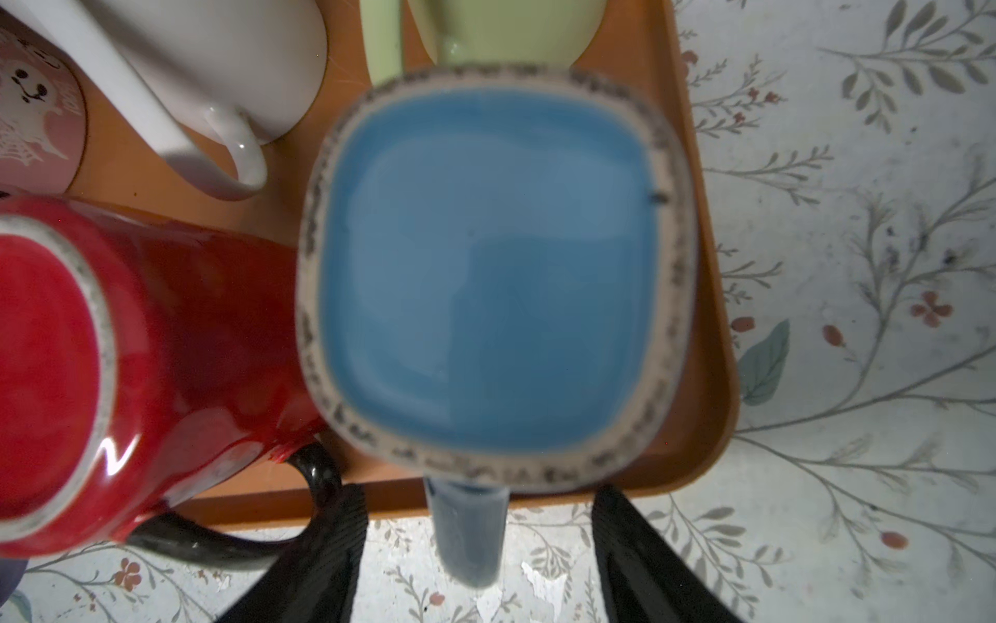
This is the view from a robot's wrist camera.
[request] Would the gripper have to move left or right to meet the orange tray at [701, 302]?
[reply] right
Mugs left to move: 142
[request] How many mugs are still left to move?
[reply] There are 142 mugs left to move.
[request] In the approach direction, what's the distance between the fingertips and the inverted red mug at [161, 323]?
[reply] 0.6 cm
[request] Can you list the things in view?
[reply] Blue, red, white, pale green and pink mugs, an orange-brown tray, a patterned surface, black gripper fingers
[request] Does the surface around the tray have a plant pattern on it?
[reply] Yes, it is printed with leaves, stems and small flowers.
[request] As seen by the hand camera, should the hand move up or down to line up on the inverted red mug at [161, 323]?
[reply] up
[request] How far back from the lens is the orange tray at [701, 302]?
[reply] 13.5 cm
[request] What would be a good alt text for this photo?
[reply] A close view from above of several mugs on a tray, with gripper fingers at the bottom edge.
